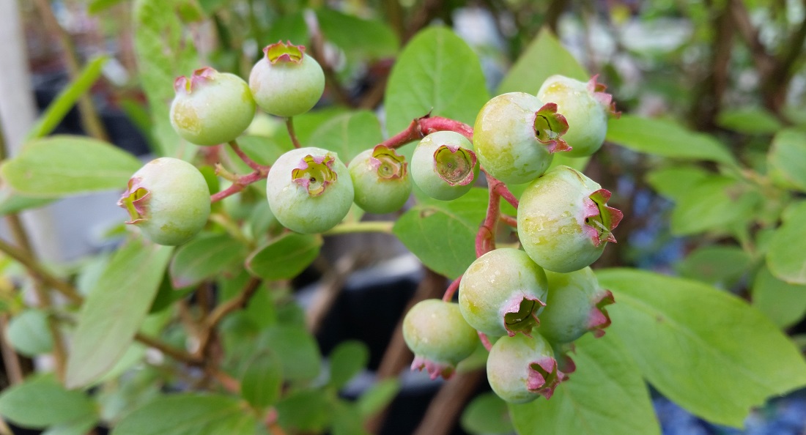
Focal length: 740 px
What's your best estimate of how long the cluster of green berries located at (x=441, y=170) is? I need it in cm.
5.9 centimetres.

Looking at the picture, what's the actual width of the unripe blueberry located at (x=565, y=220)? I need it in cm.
It measures about 1.2 centimetres.

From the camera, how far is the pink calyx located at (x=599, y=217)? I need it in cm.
Somewhere near 8.5 centimetres.

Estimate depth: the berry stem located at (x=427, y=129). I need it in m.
Maybe 0.097 metres.

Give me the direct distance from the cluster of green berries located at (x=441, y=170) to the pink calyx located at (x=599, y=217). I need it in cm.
1.9 centimetres or so.

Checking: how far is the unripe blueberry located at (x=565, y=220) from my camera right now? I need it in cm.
Around 8.4 centimetres.

